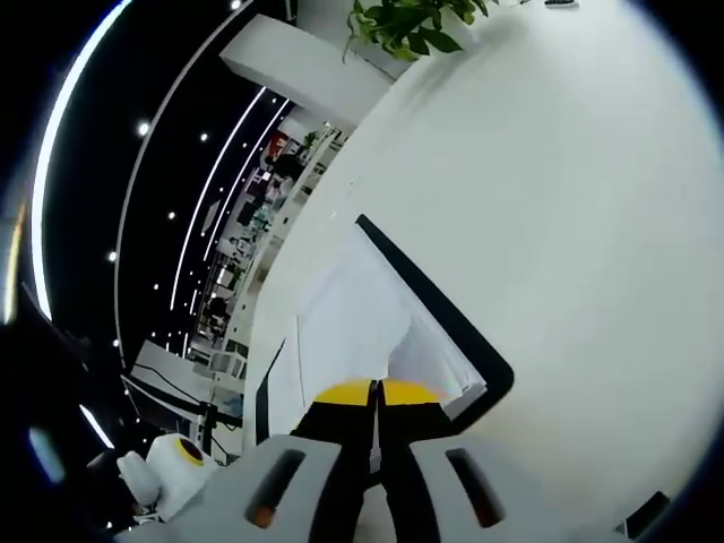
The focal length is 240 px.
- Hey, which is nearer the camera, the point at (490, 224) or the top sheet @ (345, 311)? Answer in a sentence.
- From the camera's viewpoint, the closer of the point at (490, 224) and the top sheet @ (345, 311) is the point at (490, 224).
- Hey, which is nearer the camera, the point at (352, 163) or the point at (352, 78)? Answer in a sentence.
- From the camera's viewpoint, the closer of the point at (352, 163) and the point at (352, 78) is the point at (352, 163).
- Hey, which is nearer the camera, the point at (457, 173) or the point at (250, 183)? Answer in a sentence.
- From the camera's viewpoint, the closer of the point at (457, 173) and the point at (250, 183) is the point at (457, 173).
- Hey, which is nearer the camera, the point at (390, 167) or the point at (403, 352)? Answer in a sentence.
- From the camera's viewpoint, the closer of the point at (390, 167) and the point at (403, 352) is the point at (403, 352).
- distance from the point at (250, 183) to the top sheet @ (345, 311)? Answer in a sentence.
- Taking depth into account, the point at (250, 183) and the top sheet @ (345, 311) are 206.8 inches apart.
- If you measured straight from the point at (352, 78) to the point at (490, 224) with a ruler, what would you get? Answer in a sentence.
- Measured point to point, the point at (352, 78) and the point at (490, 224) are 114.6 inches apart.
